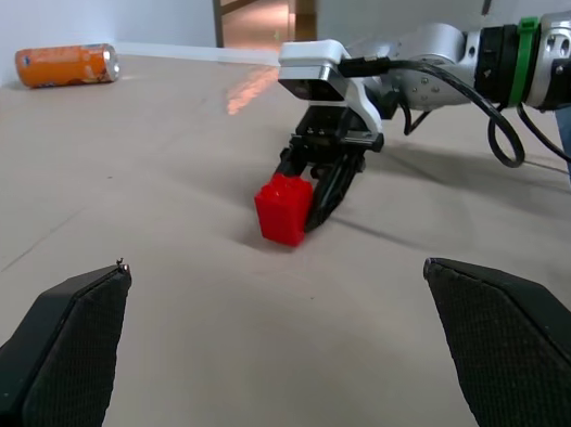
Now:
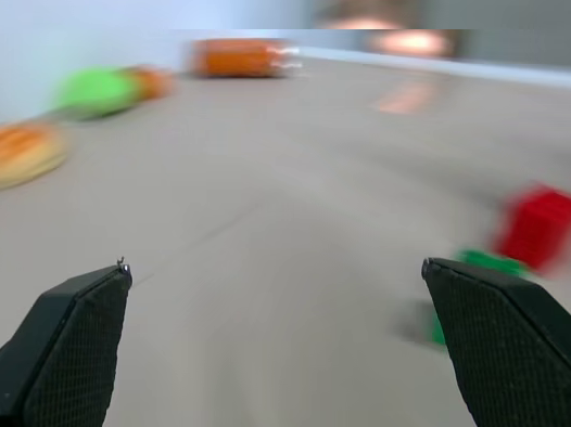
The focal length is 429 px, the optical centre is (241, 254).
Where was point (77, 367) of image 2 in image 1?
on the gripper
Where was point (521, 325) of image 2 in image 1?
on the gripper
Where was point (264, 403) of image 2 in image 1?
hidden
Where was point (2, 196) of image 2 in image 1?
out of view
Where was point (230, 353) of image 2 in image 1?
hidden
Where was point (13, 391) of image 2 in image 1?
on the gripper
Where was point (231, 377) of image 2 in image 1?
hidden
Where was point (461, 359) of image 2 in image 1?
on the gripper
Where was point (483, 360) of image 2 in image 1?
on the gripper
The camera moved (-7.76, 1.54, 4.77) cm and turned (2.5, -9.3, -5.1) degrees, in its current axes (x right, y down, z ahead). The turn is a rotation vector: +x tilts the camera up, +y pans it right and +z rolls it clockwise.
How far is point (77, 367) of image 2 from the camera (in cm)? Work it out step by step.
In image 1: it moves with the camera, so can't triangulate
Depth ≈ 6.9 cm
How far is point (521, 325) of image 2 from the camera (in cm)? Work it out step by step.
In image 1: it moves with the camera, so can't triangulate
Depth ≈ 6.7 cm
